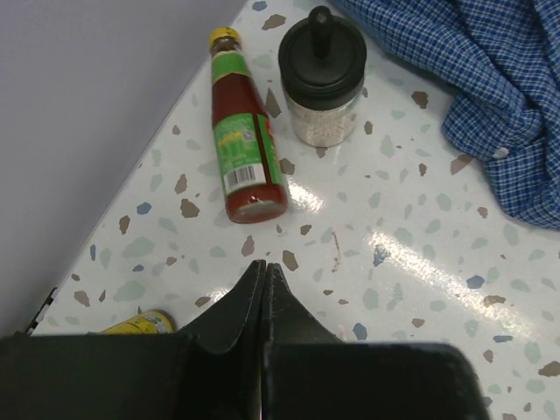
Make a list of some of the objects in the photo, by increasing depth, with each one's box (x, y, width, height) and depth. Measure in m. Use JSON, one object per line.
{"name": "red sauce bottle", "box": [209, 28, 79, 195], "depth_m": 0.266}
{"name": "blue checkered shirt", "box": [332, 0, 228, 230], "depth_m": 0.280}
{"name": "yellow can", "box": [102, 310, 74, 24], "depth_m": 0.297}

